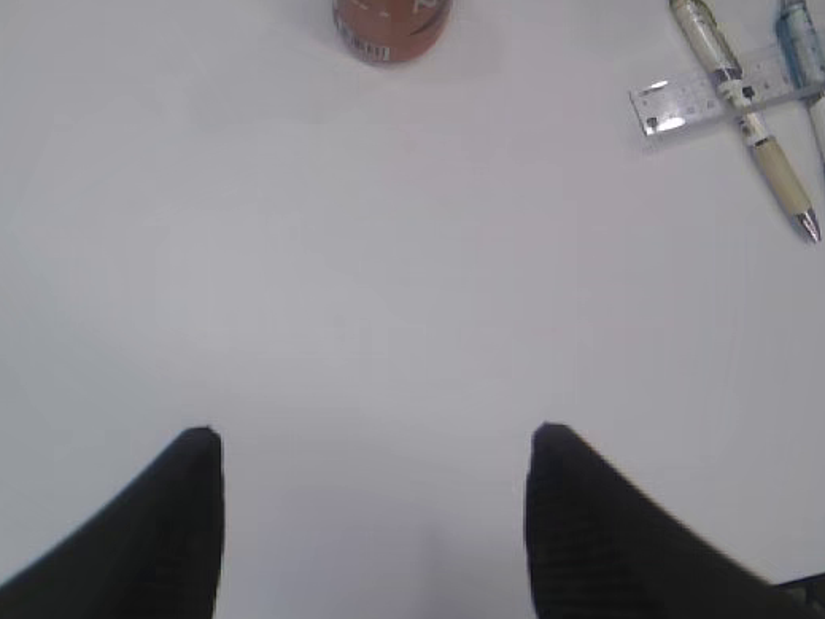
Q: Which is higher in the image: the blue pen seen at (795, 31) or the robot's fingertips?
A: In the image, the blue pen seen at (795, 31) appears higher than the robot's fingertips.
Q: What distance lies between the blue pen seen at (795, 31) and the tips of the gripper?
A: My estimate: 376 mm.
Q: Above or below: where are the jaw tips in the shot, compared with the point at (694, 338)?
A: In the shot, the jaw tips are below the point at (694, 338).
